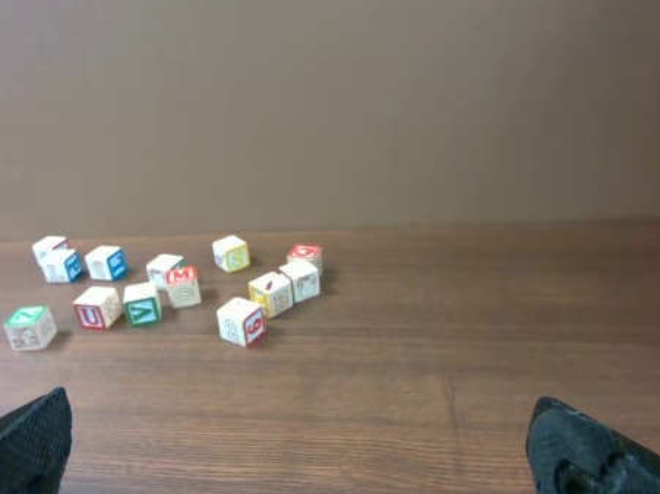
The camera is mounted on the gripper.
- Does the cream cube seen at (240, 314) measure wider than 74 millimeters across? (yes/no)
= no
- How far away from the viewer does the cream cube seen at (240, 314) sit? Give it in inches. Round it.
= 16
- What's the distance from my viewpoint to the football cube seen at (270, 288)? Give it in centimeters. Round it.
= 45
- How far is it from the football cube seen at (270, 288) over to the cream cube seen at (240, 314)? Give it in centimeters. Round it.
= 5
